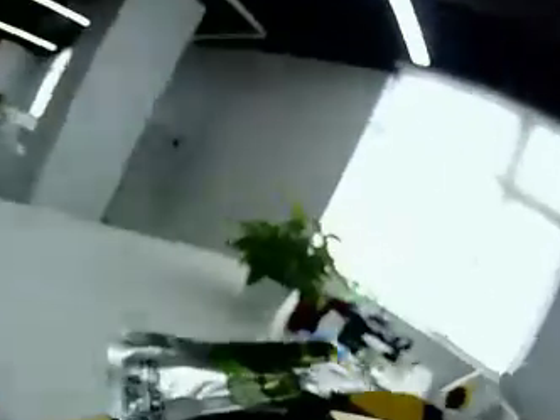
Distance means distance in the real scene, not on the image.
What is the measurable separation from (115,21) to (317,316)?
8.213 feet

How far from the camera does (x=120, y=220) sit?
3310 mm

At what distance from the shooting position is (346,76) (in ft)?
8.984

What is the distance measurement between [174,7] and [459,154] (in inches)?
95.67

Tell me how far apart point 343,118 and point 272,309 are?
193.8 centimetres

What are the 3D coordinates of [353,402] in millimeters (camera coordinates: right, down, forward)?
(45, 104, 177)

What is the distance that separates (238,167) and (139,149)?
1.204 metres

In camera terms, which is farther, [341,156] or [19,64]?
[19,64]

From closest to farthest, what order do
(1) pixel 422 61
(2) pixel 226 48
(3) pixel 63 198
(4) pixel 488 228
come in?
(4) pixel 488 228 → (1) pixel 422 61 → (3) pixel 63 198 → (2) pixel 226 48

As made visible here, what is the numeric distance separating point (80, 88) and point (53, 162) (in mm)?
605

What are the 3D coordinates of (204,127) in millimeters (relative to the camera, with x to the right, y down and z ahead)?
(-656, -764, 3163)

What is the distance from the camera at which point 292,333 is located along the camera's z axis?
1075 millimetres

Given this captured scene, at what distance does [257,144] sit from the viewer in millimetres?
2916

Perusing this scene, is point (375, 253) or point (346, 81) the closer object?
point (375, 253)

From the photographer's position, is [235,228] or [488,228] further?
[235,228]

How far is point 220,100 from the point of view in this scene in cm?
317.8

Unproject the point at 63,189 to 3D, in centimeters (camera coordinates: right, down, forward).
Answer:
(-168.2, -21.3, 245.3)

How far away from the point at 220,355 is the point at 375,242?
2.277 m

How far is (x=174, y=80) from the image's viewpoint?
3481 mm

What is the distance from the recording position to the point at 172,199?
313.8 cm

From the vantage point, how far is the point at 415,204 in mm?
2296

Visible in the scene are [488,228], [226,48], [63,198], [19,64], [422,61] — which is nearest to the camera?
[488,228]

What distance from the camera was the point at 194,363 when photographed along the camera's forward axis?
0.182 metres
